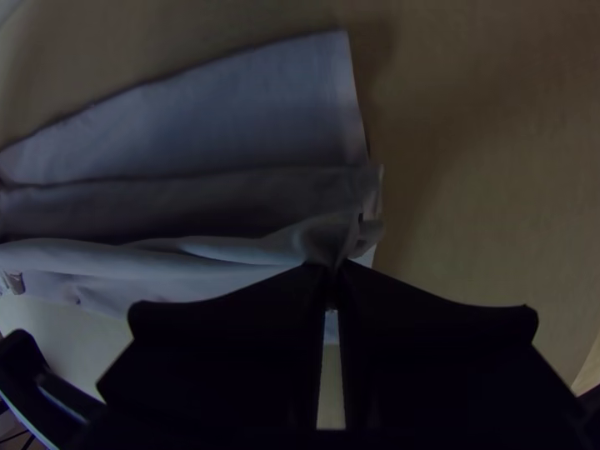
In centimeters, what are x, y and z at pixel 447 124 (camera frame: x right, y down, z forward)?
(9.1, -6.1, 15.3)

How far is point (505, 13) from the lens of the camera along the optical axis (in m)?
0.120

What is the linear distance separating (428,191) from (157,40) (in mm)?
218

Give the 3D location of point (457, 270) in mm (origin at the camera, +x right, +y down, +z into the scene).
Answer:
(111, 35, 181)

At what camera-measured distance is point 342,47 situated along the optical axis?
12.8 centimetres

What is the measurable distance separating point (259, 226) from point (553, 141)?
218 millimetres

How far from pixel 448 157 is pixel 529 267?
122 mm

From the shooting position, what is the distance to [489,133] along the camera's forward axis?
150 mm

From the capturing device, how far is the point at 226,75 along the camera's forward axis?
134 millimetres

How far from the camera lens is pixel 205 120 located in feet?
0.480

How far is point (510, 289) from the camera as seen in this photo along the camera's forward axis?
0.182 meters

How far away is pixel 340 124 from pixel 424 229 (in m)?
0.090

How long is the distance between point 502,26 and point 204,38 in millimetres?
208

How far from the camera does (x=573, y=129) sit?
5.36 inches

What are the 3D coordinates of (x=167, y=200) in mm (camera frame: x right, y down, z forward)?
(-84, -13, 167)

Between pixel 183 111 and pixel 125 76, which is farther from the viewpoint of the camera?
pixel 125 76

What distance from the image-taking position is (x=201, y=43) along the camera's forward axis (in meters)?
0.154

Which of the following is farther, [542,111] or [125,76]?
[125,76]

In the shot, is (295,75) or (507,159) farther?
(507,159)

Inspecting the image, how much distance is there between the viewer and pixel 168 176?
0.164 metres

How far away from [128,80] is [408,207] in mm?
221
